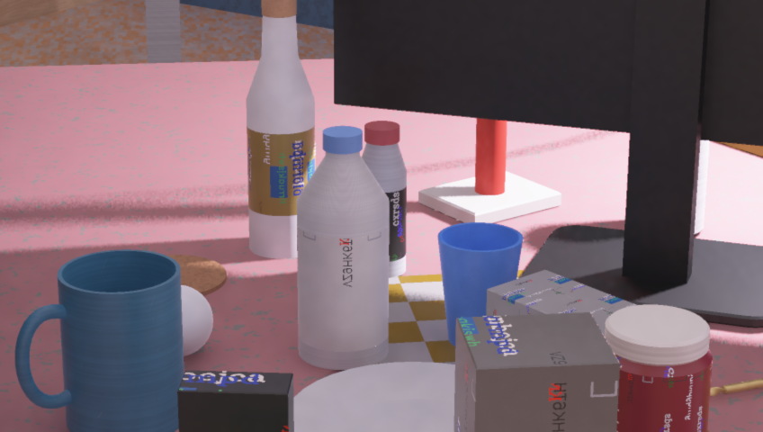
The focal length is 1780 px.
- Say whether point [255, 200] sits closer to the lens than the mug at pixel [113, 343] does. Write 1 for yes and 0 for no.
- 0
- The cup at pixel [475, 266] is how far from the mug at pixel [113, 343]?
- roughly 0.29 metres
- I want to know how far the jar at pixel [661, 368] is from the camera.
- Depth: 1.05 metres.
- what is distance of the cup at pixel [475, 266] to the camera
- That's 1.35 metres.
